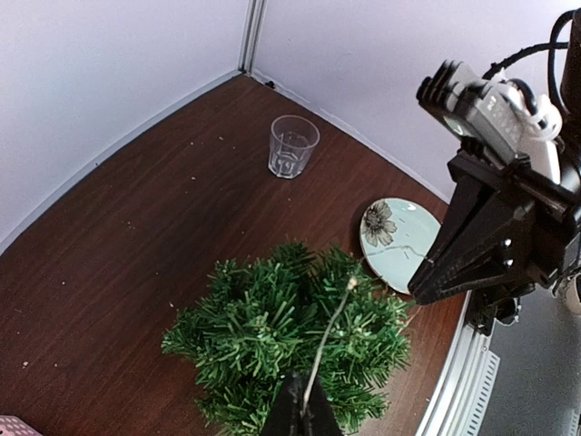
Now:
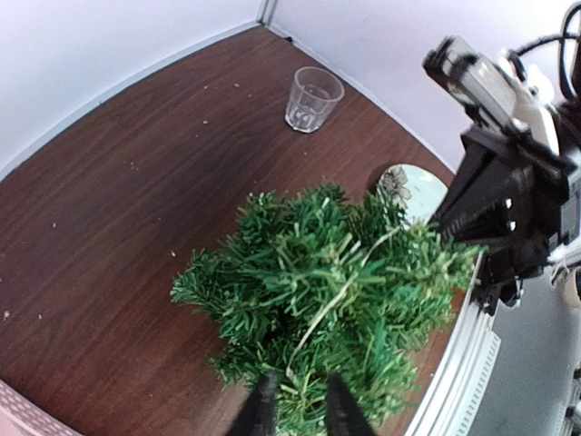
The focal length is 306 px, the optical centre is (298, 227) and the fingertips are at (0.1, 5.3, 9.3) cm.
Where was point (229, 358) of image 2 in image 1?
[210, 399]
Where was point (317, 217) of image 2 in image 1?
[269, 281]
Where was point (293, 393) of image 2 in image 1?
[253, 428]
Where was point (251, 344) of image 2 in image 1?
[221, 388]
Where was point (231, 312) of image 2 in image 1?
[203, 363]
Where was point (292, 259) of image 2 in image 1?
[242, 322]
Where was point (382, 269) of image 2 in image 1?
[302, 332]
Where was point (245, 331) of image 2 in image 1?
[215, 379]
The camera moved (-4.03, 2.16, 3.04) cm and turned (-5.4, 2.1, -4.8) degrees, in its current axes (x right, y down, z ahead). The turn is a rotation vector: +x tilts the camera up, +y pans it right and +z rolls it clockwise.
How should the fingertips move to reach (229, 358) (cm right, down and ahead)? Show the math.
In image 1: (210, 399)
Lens distortion: too large to triangulate
Depth ≈ 17.6 cm
Right of the camera ≈ -4.3 cm
Down from the camera ≈ 8.2 cm
Offset = (right, down, depth) − fingertips = (-4.3, 8.2, 17.6) − (0.1, 5.3, 9.3) = (-4.4, 2.9, 8.3) cm
Would the fingertips close on that exact spot? no
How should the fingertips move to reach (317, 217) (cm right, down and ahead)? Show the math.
In image 1: (269, 281)
Lens distortion: small
Corrected for the turn = (269, 281) rotated by (5.4, -2.1, 4.8) degrees = (255, 249)
Disparity in x = 255 − 317 = -62 px
Pixels from centre = 255 − 298 = -43 px
Depth = (focal length × move right − pixels from centre × move ahead) ÷ disparity = (306 × (-4.03) − (-43) × 3.04) ÷ (-62) = (-1233.18 − (-130.72)) ÷ (-62) = -1102.46 ÷ (-62) = 17.8 cm
Right of the camera = (x − centre x) × depth ÷ focal length = (317 − 298) × 17.8 ÷ 306 = 1.1 cm
Down from the camera = (y − centre y) × depth ÷ focal length = (217 − 227) × 17.8 ÷ 306 = -0.6 cm
Offset = (right, down, depth) − fingertips = (1.1, -0.6, 17.8) − (0.1, 5.3, 9.3) = (1.0, -5.9, 8.5) cm
Would the fingertips close on that exact spot? no
